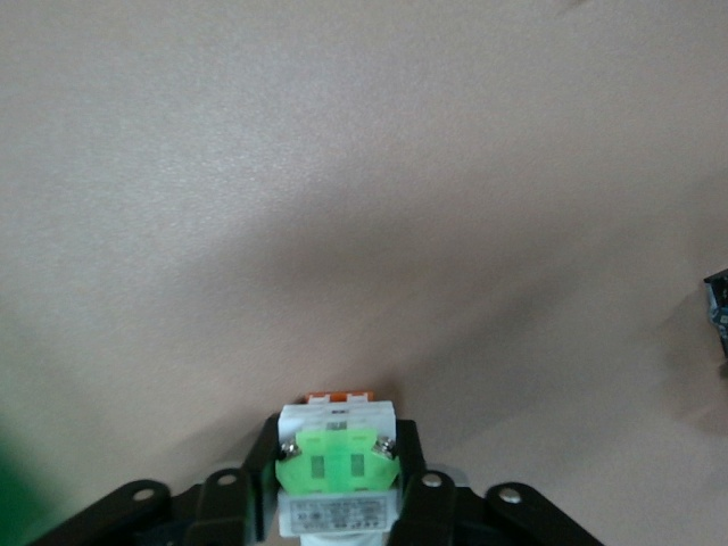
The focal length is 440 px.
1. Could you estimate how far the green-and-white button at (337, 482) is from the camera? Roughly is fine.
roughly 13 centimetres
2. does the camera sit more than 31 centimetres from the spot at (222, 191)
nope
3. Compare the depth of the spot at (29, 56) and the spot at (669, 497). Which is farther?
the spot at (669, 497)
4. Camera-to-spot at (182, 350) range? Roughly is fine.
roughly 15 centimetres
